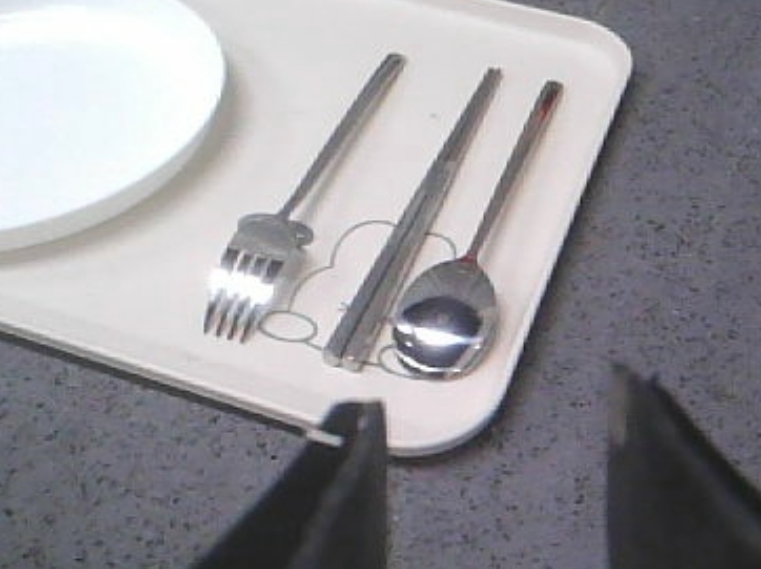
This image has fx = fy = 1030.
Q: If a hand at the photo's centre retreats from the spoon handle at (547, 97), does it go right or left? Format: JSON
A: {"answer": "left"}
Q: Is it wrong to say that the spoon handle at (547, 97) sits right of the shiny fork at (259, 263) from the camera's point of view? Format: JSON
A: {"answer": "no"}
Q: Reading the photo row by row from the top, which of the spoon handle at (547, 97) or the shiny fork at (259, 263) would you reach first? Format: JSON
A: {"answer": "the spoon handle"}
